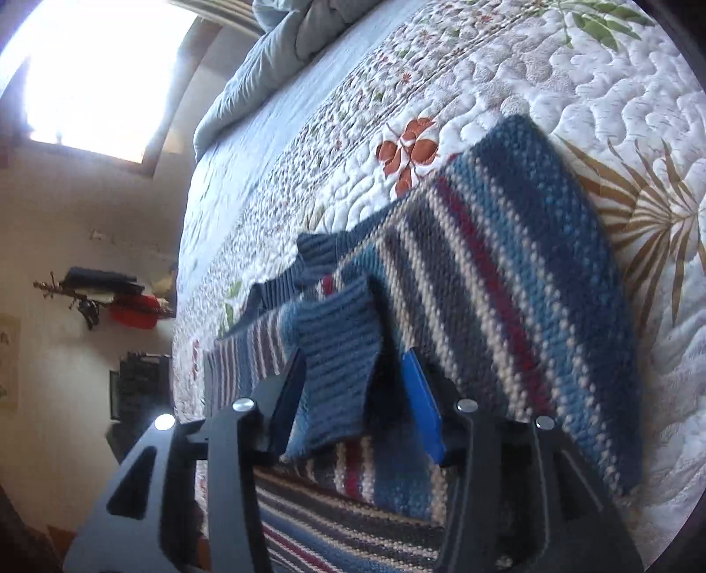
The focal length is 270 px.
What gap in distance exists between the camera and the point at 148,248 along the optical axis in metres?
2.215

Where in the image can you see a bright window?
(97,74)

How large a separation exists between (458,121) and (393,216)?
81mm

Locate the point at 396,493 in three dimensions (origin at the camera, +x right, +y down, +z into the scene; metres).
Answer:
(0.020, 0.101, 0.104)

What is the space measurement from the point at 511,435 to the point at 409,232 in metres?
0.110

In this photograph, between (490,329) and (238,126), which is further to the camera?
(238,126)

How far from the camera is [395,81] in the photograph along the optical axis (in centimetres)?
19.8

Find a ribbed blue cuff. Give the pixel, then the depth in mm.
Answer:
(339, 366), 153 mm

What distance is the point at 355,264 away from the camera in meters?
0.173

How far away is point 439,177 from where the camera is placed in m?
0.122

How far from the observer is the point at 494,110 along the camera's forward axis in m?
0.124

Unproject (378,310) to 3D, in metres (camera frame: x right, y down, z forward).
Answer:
(0.013, 0.012, 0.151)

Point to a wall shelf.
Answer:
(115,295)

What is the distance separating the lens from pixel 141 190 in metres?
1.670

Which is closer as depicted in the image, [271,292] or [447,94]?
[447,94]

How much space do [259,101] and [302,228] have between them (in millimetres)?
628

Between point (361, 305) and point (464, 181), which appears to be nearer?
point (464, 181)

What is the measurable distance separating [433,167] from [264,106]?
703 millimetres

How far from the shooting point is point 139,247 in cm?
211.5

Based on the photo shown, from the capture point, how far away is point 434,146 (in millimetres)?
157
